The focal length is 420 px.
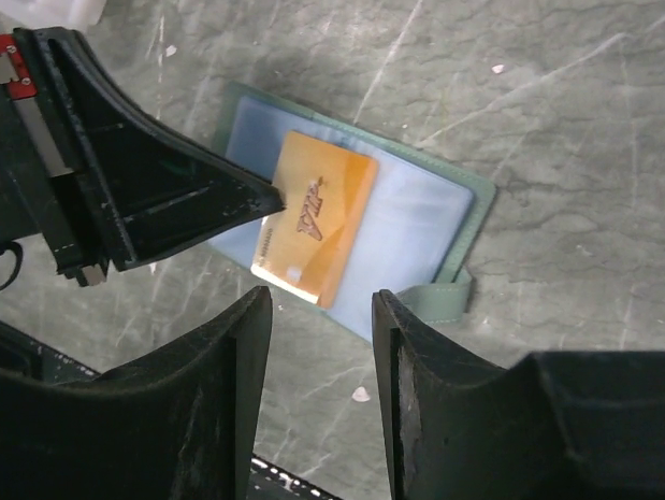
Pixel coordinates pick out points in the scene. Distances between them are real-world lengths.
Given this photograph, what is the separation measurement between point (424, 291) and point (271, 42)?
161 mm

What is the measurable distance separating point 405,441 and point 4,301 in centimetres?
46.0

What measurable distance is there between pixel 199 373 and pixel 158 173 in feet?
0.443

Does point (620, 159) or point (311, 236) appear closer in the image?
point (620, 159)

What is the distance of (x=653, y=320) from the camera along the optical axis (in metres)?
0.171

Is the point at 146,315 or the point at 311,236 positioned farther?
the point at 146,315

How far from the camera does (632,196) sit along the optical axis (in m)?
0.168

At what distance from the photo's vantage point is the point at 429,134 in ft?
0.664

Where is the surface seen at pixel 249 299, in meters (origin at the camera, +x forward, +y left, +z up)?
(0.134, 0.026, -0.016)

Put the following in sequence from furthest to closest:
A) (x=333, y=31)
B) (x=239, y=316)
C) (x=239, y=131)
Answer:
(x=239, y=131) > (x=333, y=31) > (x=239, y=316)

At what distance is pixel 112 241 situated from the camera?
0.185m

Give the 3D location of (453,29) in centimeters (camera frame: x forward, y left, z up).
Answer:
(19.0, -5.6, 10.1)

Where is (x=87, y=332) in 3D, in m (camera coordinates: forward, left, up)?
(0.355, 0.206, -0.069)

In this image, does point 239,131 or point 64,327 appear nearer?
point 239,131

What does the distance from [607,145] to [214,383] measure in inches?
6.86

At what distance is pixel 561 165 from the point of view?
178mm

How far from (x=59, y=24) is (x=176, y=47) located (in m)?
0.080

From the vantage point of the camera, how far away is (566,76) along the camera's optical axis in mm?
173

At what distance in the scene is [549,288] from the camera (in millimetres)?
188

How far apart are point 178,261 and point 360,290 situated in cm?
13.8

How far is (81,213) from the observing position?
0.178 meters

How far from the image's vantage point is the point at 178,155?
0.193 metres

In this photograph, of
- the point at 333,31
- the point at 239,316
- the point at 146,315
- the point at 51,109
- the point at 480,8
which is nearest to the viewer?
the point at 239,316
